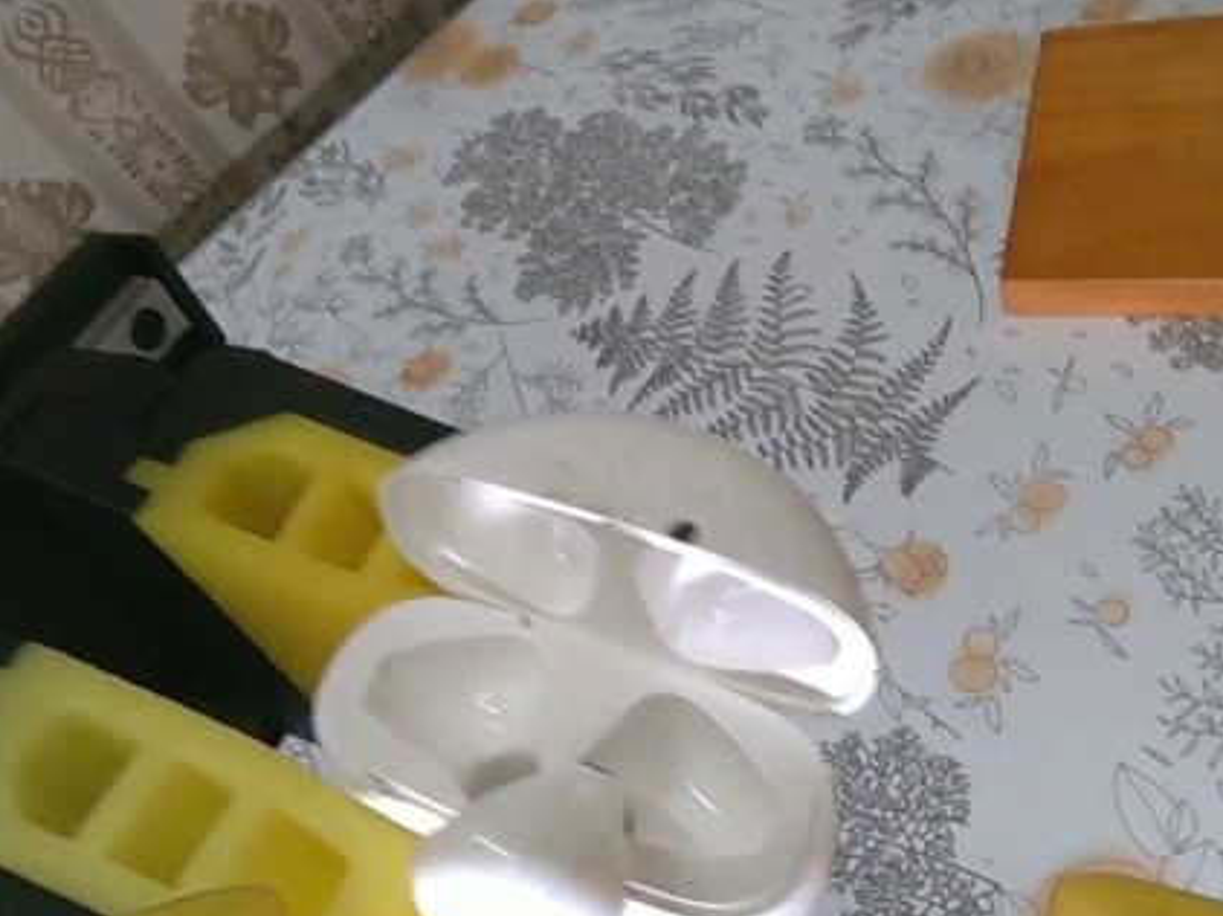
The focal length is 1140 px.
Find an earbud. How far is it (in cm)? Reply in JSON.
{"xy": [526, 871], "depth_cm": 8.4}
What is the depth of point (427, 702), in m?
0.103
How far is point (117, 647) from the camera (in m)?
0.145
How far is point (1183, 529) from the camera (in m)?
0.325
